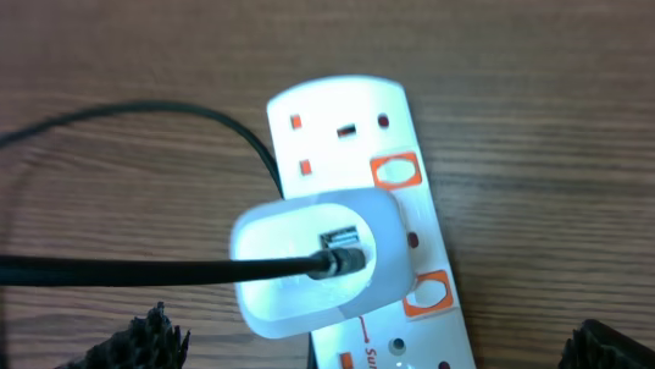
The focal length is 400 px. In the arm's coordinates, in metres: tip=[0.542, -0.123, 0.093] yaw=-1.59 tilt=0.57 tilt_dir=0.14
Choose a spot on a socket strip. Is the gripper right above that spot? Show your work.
Socket strip: at (393, 354)
Spot straight below the gripper: (396, 307)
Gap right in the image: about -0.003 m
Gap up in the image: about -0.022 m
Image right, in the arm's axes = (cos(yaw), sin(yaw)) = (cos(-1.59), sin(-1.59)) = (-0.019, -1.000)
Image up, in the arm's axes = (-sin(yaw), cos(yaw)) = (1.000, -0.019)
Move = gap right * image right + gap up * image up = -0.003 * (-0.019, -1.000) + (-0.022) * (1.000, -0.019) = (-0.022, 0.003) m
New position = tip + move = (0.542, -0.123) + (-0.022, 0.003) = (0.520, -0.120) m
Length of the move = sqrt((-0.022)^2 + 0.003^2) = 0.022 m
Lined up (within 0.02 m)? 0.022 >= 0.02, so no
